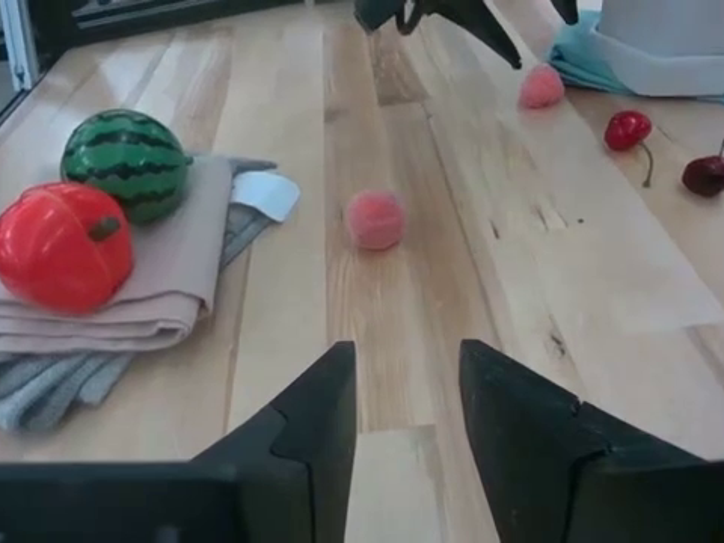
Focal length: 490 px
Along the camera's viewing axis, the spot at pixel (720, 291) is two hundred sixteen millimetres out.
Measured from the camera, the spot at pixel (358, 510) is one hundred seventy-seven millimetres away.
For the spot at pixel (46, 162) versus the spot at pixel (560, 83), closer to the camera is the spot at pixel (560, 83).
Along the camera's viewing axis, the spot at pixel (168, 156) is two hundred fifty-five millimetres out.
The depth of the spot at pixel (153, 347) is two hundred twenty-seven millimetres.
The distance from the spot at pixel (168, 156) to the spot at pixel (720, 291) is two hundred seventy-three millimetres.
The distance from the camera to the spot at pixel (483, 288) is two hundred thirty-nine millimetres.
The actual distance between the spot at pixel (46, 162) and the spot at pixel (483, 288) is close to three hundred seventy-five millimetres.
